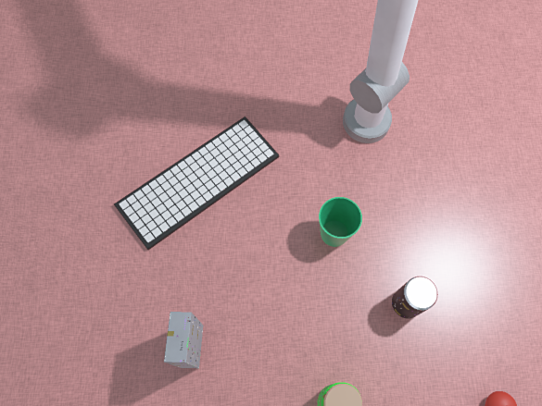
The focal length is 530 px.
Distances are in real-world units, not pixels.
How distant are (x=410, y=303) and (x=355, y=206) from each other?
22.4 cm

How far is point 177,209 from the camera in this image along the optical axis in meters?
1.165

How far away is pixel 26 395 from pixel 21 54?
79.1 cm

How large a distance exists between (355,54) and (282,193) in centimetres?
42.9

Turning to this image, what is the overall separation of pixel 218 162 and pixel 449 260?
0.564m

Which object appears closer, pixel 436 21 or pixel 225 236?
pixel 225 236

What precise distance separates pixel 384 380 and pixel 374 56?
64.3cm

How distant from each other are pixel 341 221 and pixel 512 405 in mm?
499

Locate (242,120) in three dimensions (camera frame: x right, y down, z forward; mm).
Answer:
(-67, -194, 1245)

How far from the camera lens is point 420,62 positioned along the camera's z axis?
4.336 ft

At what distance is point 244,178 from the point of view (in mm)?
1194

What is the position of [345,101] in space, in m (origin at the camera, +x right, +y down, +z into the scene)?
(0.182, -0.251, 1.281)

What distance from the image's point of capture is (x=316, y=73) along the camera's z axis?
4.292 feet

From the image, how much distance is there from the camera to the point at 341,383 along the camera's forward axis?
0.951 m

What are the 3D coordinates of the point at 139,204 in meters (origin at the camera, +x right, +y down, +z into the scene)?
(-0.284, 0.004, 1.169)

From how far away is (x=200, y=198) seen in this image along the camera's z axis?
1.174 meters

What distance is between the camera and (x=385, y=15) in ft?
2.892

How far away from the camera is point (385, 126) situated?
3.994 ft

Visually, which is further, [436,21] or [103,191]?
[436,21]

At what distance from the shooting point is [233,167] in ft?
3.946
